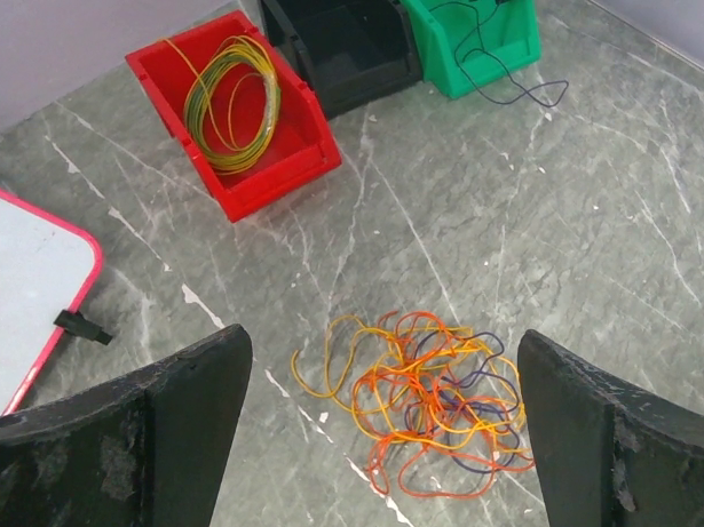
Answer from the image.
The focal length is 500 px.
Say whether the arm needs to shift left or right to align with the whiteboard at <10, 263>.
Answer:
left
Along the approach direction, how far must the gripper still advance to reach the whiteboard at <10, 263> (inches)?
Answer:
approx. 6.1 inches
